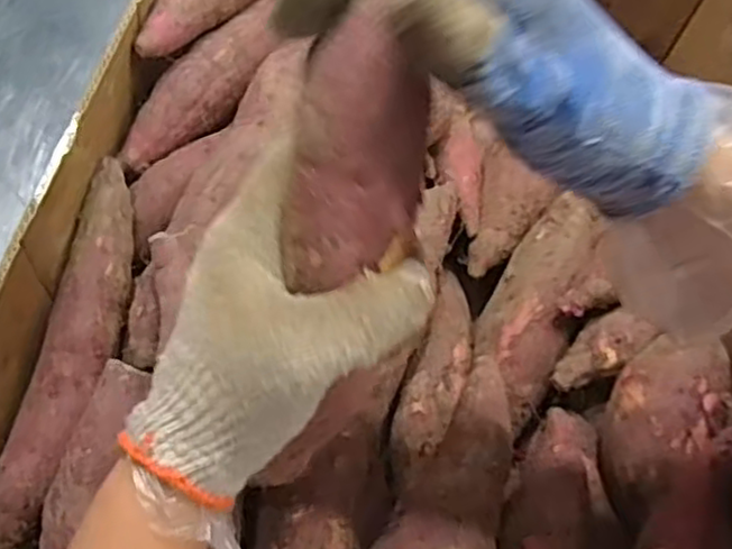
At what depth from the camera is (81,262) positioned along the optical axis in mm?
436

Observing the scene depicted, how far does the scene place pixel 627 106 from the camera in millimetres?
245

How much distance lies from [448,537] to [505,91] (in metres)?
0.219

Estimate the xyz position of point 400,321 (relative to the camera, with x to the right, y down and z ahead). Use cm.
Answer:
(0.9, 1.5, 25.1)

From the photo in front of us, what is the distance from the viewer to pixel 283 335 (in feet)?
0.791

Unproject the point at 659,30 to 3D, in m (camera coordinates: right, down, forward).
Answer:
(0.203, -0.173, 0.570)

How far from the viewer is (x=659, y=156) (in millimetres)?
251

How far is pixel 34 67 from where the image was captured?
66.7cm

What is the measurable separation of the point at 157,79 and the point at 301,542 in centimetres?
29.4

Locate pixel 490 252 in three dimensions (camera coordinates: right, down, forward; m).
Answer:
(0.080, -0.016, 0.535)

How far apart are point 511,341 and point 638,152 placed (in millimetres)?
249

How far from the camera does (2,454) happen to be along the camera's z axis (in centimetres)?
40.0

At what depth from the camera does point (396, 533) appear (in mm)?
372

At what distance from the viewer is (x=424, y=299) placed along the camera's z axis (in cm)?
26.0

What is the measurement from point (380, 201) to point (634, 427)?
0.825ft

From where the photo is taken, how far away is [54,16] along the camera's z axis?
0.691 metres

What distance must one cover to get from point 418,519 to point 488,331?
0.504 feet

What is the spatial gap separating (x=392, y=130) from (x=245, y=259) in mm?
66
